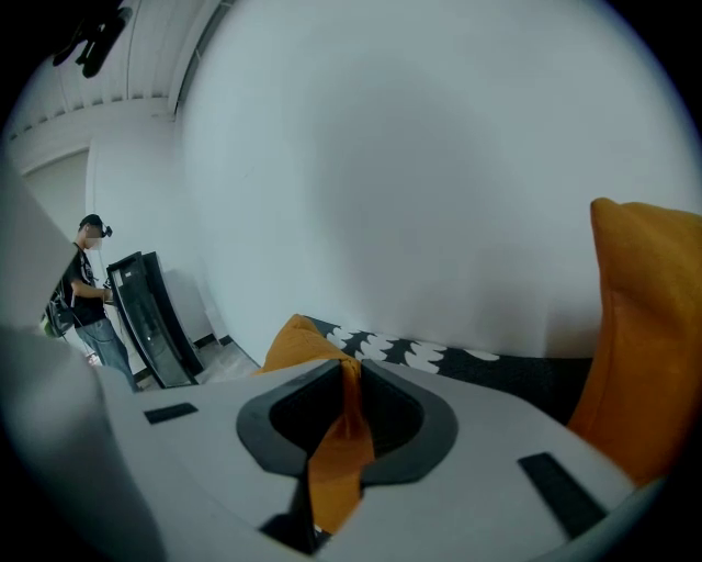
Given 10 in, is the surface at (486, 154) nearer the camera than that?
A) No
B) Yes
B
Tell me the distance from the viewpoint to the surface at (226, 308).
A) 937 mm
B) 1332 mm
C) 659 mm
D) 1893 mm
A
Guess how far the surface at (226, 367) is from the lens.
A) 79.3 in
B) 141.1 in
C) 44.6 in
C
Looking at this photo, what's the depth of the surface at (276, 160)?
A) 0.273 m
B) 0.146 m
A
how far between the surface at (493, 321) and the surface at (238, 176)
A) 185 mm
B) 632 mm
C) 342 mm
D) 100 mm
B
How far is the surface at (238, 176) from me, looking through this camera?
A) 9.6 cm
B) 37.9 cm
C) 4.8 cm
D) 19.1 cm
B
